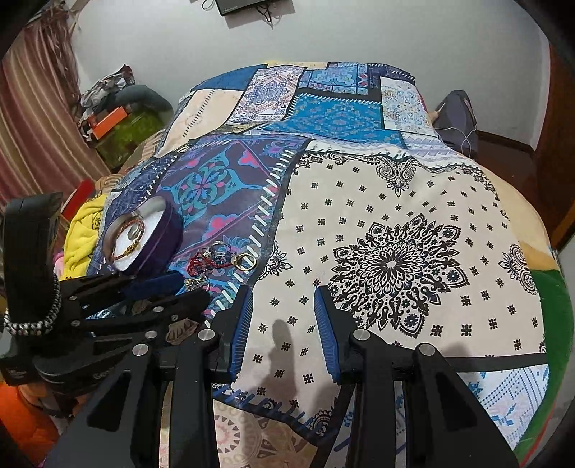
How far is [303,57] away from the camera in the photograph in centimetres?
100.7

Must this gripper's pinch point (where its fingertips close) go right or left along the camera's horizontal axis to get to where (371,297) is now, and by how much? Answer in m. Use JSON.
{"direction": "right", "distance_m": 0.057}

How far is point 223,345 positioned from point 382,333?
0.086 m

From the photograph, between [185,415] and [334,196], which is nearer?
[185,415]

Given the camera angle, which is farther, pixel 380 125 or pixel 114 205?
pixel 380 125

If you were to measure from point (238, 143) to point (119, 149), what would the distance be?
5.204 ft

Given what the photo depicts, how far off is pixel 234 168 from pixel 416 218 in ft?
0.649

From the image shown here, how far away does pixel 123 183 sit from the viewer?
1.387 feet

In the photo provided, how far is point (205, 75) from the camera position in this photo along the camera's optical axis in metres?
1.178

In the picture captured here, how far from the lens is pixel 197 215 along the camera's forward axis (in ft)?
0.755

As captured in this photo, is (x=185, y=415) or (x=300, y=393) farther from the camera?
(x=300, y=393)

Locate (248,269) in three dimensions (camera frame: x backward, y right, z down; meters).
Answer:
(-0.192, -0.028, 0.027)

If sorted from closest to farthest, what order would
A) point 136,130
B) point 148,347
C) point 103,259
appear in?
1. point 148,347
2. point 103,259
3. point 136,130

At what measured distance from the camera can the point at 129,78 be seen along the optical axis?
1095mm

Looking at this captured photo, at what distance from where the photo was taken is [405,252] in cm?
13.7

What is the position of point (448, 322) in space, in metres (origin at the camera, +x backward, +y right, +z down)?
(-0.083, 0.086, 0.043)

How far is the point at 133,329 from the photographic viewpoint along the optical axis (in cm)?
10.3

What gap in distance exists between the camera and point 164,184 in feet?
0.931

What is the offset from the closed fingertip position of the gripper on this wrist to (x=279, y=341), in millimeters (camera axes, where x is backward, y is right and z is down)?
(-19, -1, 37)

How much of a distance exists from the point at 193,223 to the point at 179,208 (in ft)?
0.143

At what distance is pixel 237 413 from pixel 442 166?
0.958 feet

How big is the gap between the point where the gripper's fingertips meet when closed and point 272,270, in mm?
59

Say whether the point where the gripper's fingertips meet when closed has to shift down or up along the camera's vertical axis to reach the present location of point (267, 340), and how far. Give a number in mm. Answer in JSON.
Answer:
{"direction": "down", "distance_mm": 38}

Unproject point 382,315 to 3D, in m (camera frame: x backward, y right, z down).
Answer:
(-0.115, 0.060, 0.045)

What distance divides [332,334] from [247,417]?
100mm

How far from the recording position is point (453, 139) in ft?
2.761

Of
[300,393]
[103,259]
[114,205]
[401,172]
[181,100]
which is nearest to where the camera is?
[300,393]
